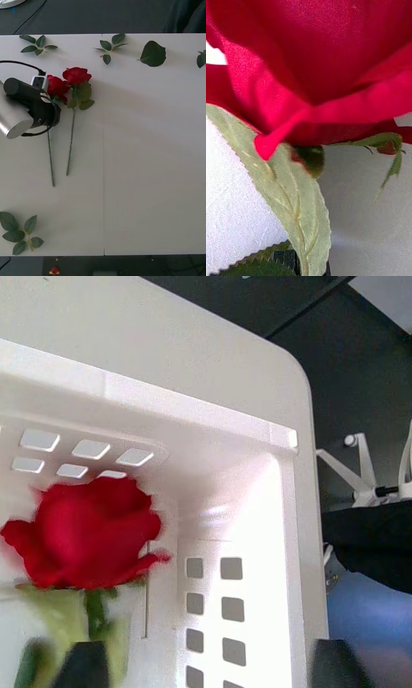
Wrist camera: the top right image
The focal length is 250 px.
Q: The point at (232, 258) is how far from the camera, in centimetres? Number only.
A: 11
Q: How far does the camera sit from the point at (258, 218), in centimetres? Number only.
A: 11
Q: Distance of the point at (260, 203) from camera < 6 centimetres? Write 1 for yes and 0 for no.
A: 0
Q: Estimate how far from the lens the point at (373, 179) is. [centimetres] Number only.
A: 12
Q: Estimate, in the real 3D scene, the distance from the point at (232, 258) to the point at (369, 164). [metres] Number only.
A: 0.07
